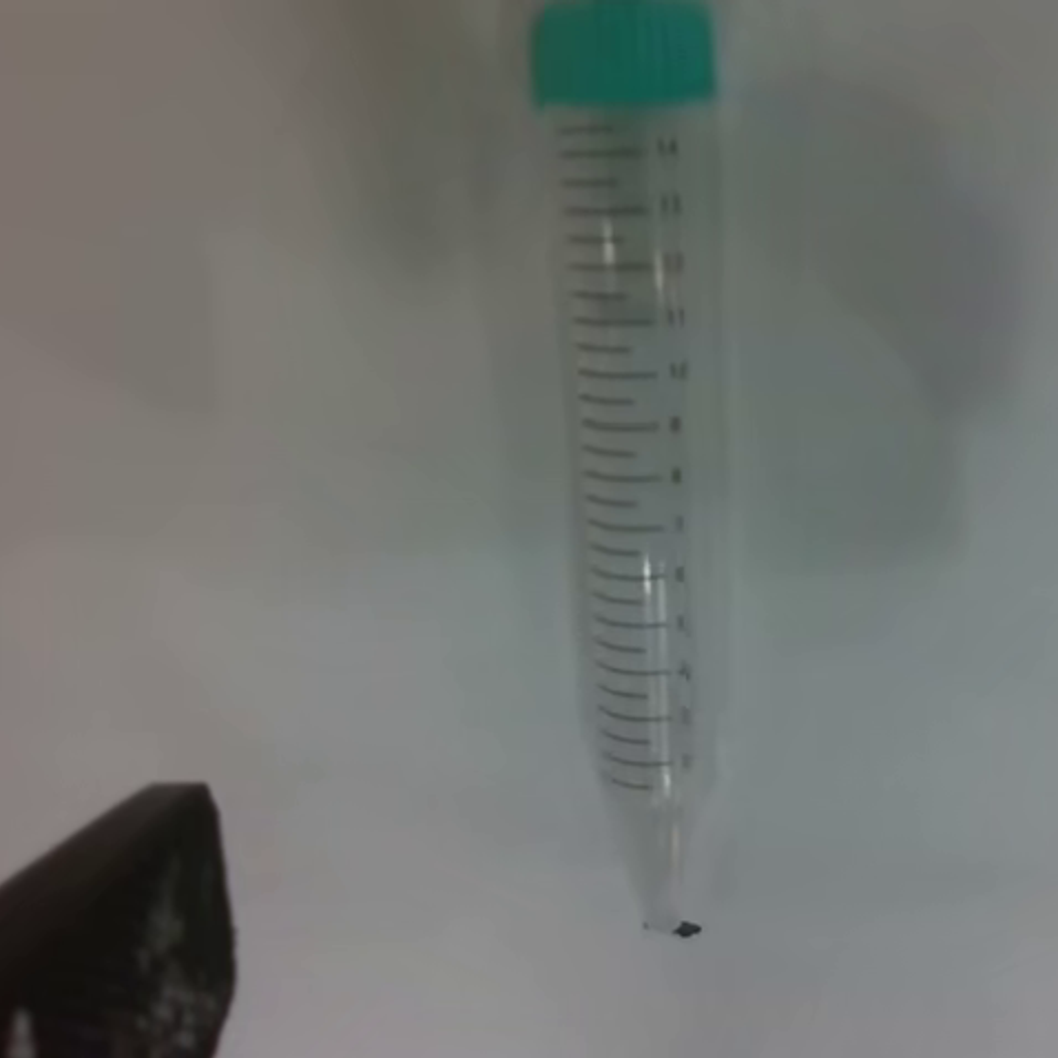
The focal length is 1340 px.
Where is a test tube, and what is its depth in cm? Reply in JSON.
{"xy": [623, 443], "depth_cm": 18.9}
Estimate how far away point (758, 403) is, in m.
0.19
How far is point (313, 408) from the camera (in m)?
0.19
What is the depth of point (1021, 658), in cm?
19.8
